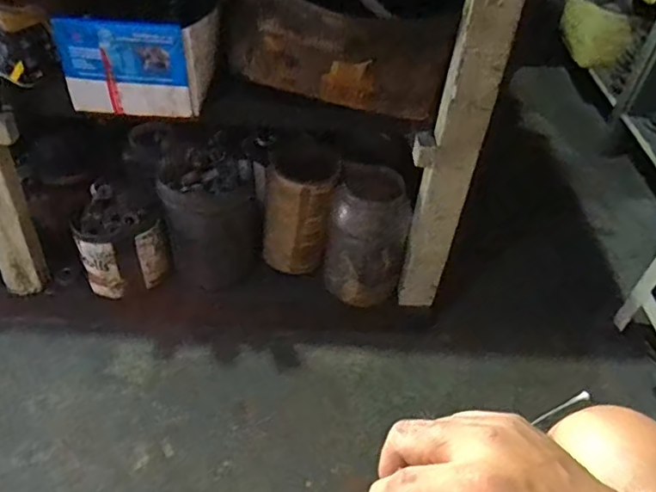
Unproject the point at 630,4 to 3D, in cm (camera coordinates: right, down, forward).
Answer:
(90.6, -72.2, 171.3)

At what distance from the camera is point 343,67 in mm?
818

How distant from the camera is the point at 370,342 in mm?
1179

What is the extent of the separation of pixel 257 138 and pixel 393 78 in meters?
0.316

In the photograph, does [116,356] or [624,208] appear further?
[624,208]

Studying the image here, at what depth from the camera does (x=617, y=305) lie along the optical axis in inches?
48.46

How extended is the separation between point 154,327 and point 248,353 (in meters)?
0.200

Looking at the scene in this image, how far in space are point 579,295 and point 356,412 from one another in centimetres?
58.6

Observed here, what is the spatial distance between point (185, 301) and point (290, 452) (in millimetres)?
354

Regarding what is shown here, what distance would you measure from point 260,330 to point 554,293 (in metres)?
0.661

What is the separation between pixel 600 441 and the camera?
430mm

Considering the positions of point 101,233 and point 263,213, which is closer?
point 101,233

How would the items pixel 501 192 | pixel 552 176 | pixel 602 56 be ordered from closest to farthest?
pixel 501 192 < pixel 552 176 < pixel 602 56

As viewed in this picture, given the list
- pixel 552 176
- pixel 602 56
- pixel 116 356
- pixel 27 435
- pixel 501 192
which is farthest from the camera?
pixel 602 56

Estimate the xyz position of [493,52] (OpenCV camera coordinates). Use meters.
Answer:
(0.223, -0.260, 0.773)

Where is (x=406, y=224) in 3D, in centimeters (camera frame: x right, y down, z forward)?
(13.5, -3.8, 99.1)

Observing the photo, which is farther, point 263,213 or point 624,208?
point 624,208

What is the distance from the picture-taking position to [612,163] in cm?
164.0

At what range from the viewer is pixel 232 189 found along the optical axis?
0.980m

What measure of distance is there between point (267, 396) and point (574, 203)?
0.985 meters

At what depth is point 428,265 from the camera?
1.038 m

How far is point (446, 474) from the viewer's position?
29.2 centimetres

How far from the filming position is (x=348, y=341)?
1171mm
